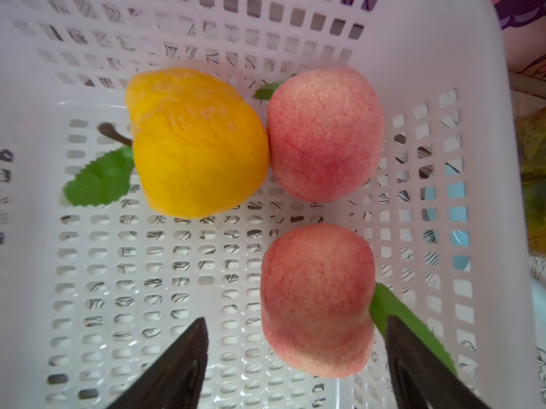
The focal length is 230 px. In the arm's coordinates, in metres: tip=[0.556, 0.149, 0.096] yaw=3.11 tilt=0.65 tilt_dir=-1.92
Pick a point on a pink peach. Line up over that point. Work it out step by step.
Pink peach: pixel (316, 300)
Where the gripper would land: (292, 323)
Offset right in the picture ~ 0.010 m
Offset up in the picture ~ 0.010 m
Picture right, in the arm's axes = (cos(yaw), sin(yaw)) = (cos(3.11), sin(3.11)) = (-1.000, 0.032)
Picture up, in the arm's axes = (-sin(yaw), cos(yaw)) = (-0.032, -1.000)
Move = offset right * picture right + offset up * picture up = 0.010 * (-1.000, 0.032) + 0.010 * (-0.032, -1.000) = (-0.010, -0.010) m
New position = tip + move = (0.556, 0.149) + (-0.010, -0.010) = (0.546, 0.139) m
Distance to move = sqrt((-0.010)**2 + (-0.010)**2) = 0.014 m
Already lined up (within 0.02 m)? 0.014 < 0.02, so yes
